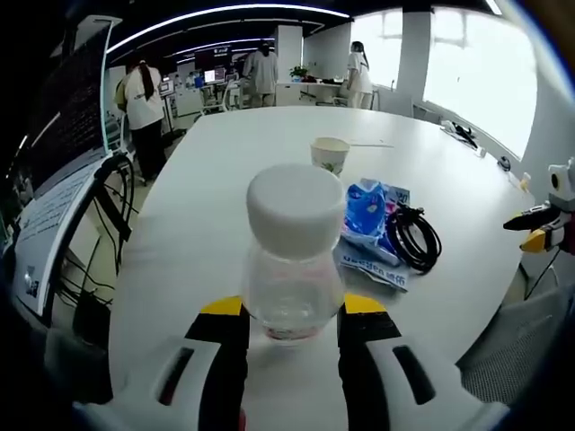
measured distance point <247, 117> to the blue packet at <364, 211>:
72 centimetres
point <221, 262> camera distance:
23 centimetres
distance from the table at <225, 180> to the paper cup at <330, 154>:
22 centimetres
point <247, 117> z distance from camera:
76 centimetres
range to the blue packet at <364, 211>:
28 centimetres
point <322, 135> z-depth:
58 centimetres
point <172, 74> depth (from camera):
225 centimetres
